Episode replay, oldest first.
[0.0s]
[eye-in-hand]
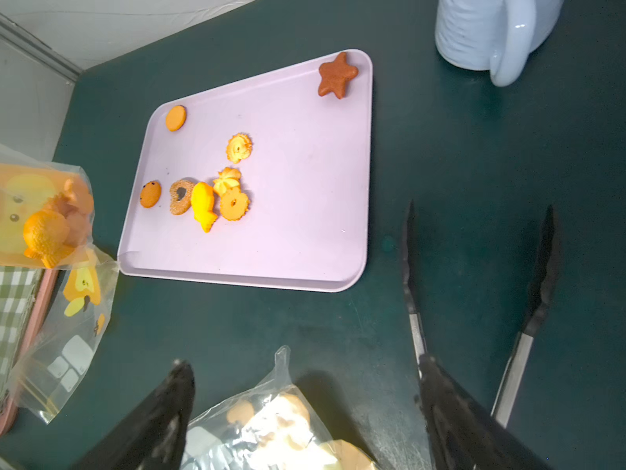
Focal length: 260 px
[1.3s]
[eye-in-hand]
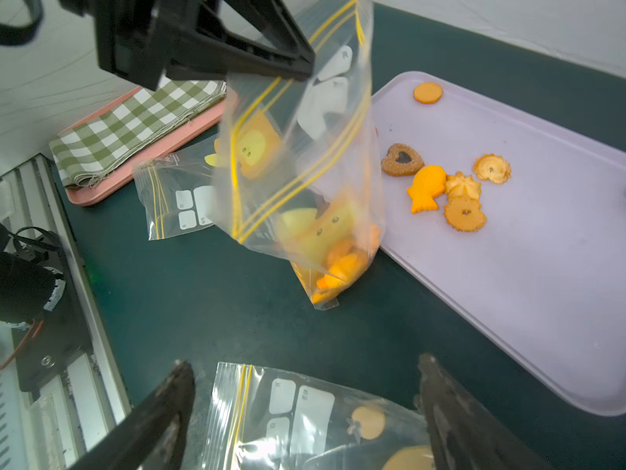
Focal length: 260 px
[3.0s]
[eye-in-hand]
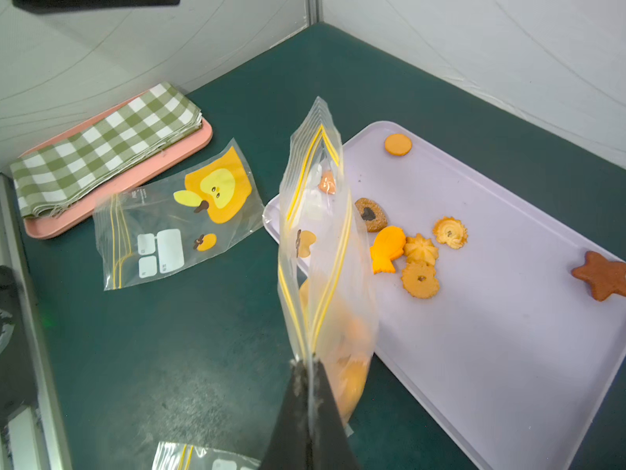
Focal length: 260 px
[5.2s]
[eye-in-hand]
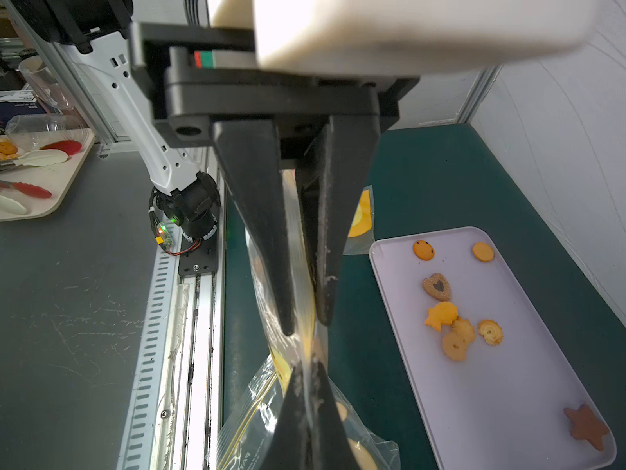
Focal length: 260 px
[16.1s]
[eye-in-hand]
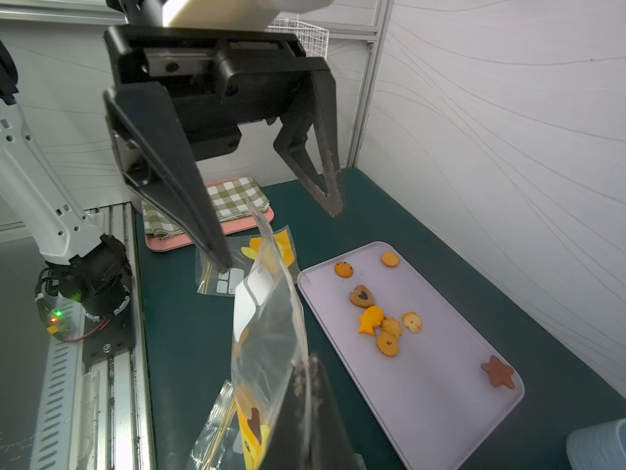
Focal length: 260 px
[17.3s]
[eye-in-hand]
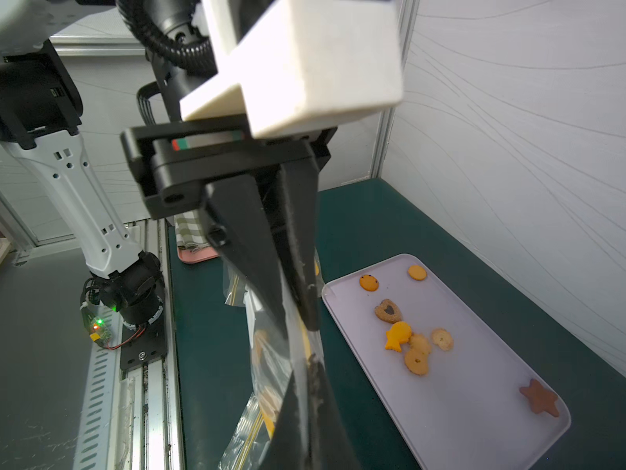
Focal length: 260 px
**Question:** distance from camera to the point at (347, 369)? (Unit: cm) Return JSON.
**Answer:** {"result_cm": 47.1}

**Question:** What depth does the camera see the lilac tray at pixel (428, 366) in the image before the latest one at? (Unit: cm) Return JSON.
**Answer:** {"result_cm": 49.0}

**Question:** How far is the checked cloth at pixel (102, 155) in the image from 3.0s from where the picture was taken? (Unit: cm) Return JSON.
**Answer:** {"result_cm": 44.1}

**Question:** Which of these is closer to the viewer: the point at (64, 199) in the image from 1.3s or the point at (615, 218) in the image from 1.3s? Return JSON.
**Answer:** {"result": "point at (615, 218) in the image from 1.3s"}

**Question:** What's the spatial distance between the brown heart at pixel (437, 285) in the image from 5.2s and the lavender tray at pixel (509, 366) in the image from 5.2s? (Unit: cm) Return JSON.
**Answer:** {"result_cm": 15.8}

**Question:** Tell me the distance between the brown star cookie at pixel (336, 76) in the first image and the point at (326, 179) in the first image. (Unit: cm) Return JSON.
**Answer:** {"result_cm": 12.1}

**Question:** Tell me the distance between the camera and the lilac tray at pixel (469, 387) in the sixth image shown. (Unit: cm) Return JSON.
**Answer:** {"result_cm": 46.6}

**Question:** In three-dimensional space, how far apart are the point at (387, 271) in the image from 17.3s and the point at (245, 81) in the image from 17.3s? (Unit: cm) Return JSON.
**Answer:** {"result_cm": 62.4}

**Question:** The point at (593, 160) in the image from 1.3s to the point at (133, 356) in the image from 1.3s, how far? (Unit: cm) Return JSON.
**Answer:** {"result_cm": 57.1}

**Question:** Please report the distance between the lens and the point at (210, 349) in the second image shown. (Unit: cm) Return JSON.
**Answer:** {"result_cm": 27.3}

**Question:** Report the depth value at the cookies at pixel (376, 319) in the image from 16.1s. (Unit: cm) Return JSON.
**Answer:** {"result_cm": 52.8}

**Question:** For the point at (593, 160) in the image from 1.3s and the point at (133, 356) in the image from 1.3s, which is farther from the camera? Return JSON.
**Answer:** {"result": "point at (593, 160) in the image from 1.3s"}

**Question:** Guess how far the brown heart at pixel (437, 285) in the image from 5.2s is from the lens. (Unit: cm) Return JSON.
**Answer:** {"result_cm": 52.6}

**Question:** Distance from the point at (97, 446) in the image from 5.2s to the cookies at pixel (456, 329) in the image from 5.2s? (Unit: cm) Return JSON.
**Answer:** {"result_cm": 57.8}

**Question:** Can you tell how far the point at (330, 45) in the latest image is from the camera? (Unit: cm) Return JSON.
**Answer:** {"result_cm": 6.0}

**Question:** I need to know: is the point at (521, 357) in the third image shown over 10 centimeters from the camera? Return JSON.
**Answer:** {"result": true}

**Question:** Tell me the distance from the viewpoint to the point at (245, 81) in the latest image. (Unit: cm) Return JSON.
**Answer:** {"result_cm": 7.4}

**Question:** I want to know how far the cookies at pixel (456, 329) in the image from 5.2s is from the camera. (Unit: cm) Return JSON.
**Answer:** {"result_cm": 48.1}

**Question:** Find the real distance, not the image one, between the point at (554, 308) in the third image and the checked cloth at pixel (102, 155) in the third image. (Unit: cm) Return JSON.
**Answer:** {"result_cm": 67.7}

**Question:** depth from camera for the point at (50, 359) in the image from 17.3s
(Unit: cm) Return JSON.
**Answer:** {"result_cm": 44.1}

